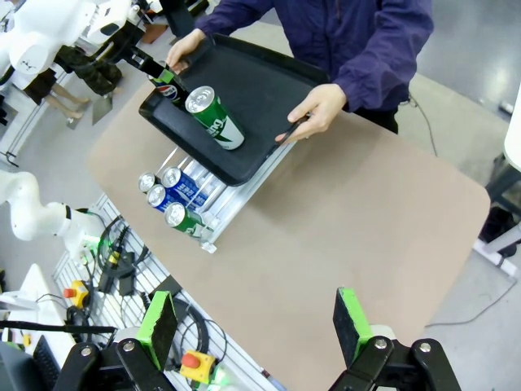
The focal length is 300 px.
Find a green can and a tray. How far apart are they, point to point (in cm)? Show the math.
Green can: at (181, 219), depth: about 58.1 cm
Tray: at (259, 83), depth: about 60.8 cm
Offset across the image: about 33.0 cm
Depth offset = 60.8 - 58.1 = 2.7 cm
Distance = sqrt(offset across the image^2 + depth offset^2) = sqrt(33.0^2 + 2.7^2) = 33.1 cm
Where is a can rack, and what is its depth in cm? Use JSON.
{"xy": [225, 203], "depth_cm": 71.6}
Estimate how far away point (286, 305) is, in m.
0.595
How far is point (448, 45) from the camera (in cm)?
166.7
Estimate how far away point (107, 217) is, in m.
1.048
